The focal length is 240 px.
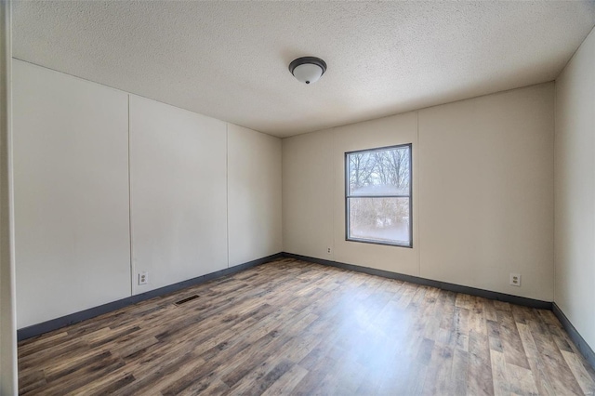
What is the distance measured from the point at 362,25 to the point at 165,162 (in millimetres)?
2811

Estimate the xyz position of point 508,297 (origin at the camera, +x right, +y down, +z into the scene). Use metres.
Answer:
(2.55, 1.21, 2.88)

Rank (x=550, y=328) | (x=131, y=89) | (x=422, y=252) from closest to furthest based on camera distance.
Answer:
1. (x=550, y=328)
2. (x=131, y=89)
3. (x=422, y=252)

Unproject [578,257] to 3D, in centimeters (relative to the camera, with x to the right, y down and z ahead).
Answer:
(248, 53, 210)

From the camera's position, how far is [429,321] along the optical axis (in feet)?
8.07

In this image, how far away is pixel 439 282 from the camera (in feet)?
11.0

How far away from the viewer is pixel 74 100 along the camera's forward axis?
8.15 ft

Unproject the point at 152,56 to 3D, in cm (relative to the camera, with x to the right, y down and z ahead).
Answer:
(-132, -129, 216)

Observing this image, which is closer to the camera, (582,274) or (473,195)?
(582,274)

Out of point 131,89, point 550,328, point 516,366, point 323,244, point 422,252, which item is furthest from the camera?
point 323,244

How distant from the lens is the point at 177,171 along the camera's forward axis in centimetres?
336

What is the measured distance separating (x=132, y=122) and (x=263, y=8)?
7.33ft

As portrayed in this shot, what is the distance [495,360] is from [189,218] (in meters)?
3.67

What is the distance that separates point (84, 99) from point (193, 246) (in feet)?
7.16

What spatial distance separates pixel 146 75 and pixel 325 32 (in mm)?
1919

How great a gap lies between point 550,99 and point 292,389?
3.88 metres

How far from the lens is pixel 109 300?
2.70 metres

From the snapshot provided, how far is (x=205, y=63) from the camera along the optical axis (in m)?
2.28

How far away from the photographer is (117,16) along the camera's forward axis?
1687mm

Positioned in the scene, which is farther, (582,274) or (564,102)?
(564,102)

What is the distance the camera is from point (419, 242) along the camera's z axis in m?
3.51

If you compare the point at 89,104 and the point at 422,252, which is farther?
the point at 422,252

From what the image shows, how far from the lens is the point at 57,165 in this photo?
2.37 meters
